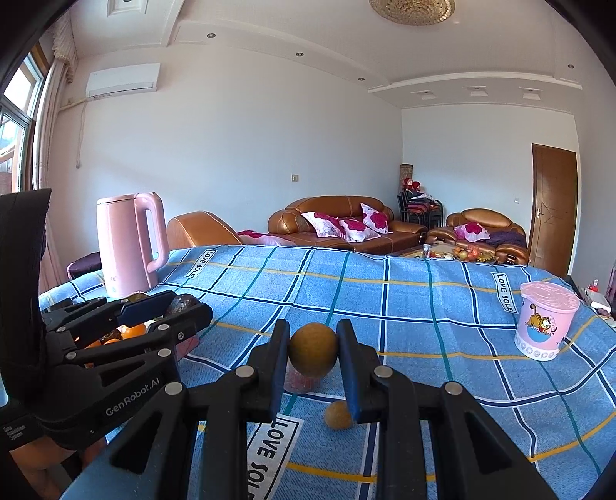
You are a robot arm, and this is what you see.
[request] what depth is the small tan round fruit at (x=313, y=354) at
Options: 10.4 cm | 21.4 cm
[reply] 10.4 cm
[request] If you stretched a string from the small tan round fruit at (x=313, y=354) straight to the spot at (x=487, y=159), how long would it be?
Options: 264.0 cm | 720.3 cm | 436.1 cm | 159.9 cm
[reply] 436.1 cm
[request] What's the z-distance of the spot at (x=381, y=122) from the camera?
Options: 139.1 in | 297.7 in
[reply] 139.1 in
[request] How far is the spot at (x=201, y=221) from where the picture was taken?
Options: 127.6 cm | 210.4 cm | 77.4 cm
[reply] 127.6 cm
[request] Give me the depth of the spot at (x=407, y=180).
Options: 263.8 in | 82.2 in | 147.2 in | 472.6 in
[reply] 147.2 in
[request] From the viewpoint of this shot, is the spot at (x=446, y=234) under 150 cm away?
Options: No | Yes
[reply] No
